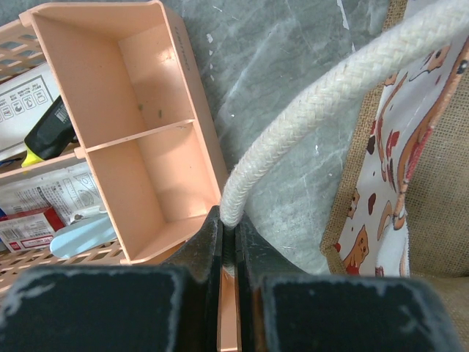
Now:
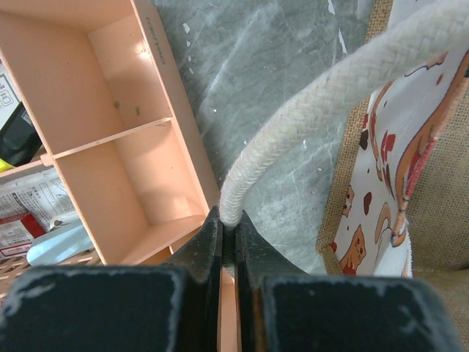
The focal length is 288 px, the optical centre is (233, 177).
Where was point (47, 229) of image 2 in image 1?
[66, 223]
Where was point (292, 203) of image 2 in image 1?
[302, 206]
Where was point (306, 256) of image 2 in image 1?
[315, 258]
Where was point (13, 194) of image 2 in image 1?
[38, 188]
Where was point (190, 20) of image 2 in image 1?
[214, 31]
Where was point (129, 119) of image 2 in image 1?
[151, 121]
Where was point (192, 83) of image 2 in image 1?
[212, 89]
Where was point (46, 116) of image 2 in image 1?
[81, 113]
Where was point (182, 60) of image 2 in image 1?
[204, 68]
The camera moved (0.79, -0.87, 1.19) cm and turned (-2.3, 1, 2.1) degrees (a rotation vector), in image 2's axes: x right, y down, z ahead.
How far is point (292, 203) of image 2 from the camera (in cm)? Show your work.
Same point in image 1: (302, 206)
Lens distortion: small
Corrected for the turn = (302, 206) rotated by (2.3, -1, -2.1) degrees = (297, 192)
Parallax in y = 192 - 203 = -11 px
Pixels from centre = 192 - 177 = 15 px
Depth = (focal length * move down - pixels from centre * move ahead) / parallax = (288 * (-0.87) - 15 * 1.19) / (-11) = (-250.56 - 17.85) / (-11) = -268.41 / (-11) = 24.4 cm
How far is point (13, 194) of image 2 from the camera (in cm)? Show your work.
Same point in image 1: (38, 188)
Lens distortion: small
Corrected for the turn = (38, 188) rotated by (2.3, -1, -2.1) degrees = (31, 184)
Parallax in x = 31 - 13 = 18 px
Pixels from centre = 31 - 233 = -202 px
Depth = (focal length * move right - pixels from centre * move ahead) / parallax = (288 * 0.79 - (-202) * 1.19) / 18 = (227.52 - (-240.38)) / 18 = 467.9 / 18 = 26.0 cm
